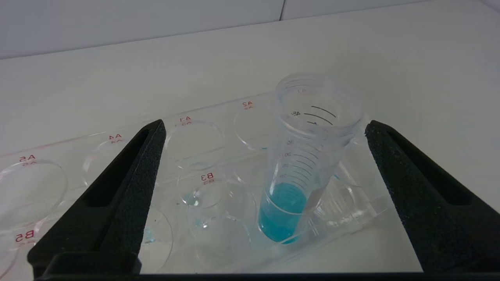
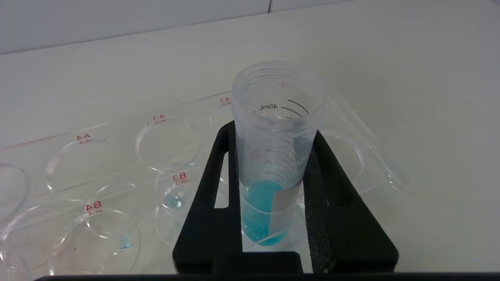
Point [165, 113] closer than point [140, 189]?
No
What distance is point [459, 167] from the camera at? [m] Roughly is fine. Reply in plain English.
The depth is 0.22 m.
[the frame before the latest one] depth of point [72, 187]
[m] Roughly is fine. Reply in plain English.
The camera is 0.18 m from point [72, 187].
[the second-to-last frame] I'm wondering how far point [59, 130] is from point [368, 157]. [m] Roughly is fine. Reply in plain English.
Around 0.27 m, point to point.
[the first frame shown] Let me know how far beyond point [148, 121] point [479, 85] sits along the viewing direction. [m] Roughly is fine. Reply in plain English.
0.09 m more distance.
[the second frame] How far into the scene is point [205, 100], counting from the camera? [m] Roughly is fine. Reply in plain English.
I'd estimate 0.22 m.
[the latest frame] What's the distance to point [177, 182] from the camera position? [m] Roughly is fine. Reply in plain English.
Its depth is about 0.18 m.
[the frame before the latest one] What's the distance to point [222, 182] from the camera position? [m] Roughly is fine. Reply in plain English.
About 0.19 m.
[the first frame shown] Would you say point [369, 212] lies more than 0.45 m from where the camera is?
No
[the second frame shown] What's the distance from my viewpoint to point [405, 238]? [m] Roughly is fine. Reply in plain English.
Around 0.18 m.
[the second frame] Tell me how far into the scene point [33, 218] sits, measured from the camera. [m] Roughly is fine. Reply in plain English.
Maybe 0.16 m.
